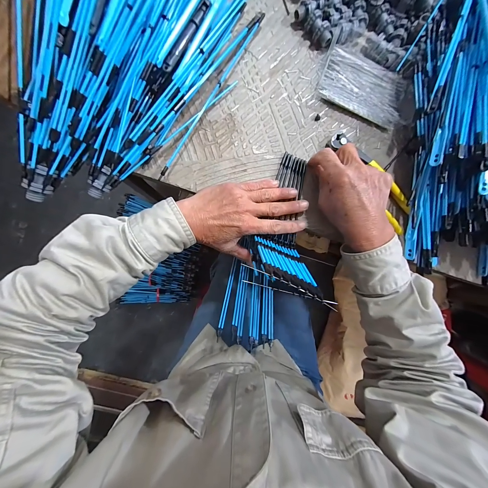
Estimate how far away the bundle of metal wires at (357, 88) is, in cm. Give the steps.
Edges: (320, 76), (409, 120)
Actual span ≈ 14.7 cm
Apparent span = √((409 - 320)² + (120 - 76)²) = 99 px
Focal length ≈ 210 px
Depth = focal length · actual span / apparent span = 210 · 14.7 / 99 = 31.2 cm
